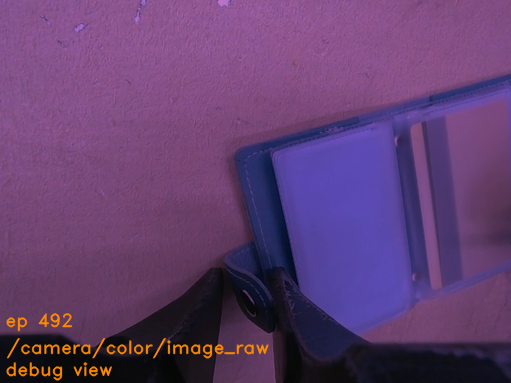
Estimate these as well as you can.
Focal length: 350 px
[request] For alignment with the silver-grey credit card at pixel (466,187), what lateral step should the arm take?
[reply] The left/right displacement of the silver-grey credit card at pixel (466,187) relative to the tool tip is 10.9 cm right.
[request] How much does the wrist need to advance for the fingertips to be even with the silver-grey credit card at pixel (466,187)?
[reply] The remaining forward travel before the fingers are even with the silver-grey credit card at pixel (466,187) is 4.4 cm.
